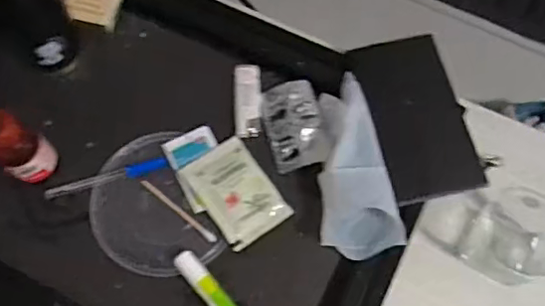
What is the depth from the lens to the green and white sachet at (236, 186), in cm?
56.9
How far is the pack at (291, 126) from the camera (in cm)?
59.1
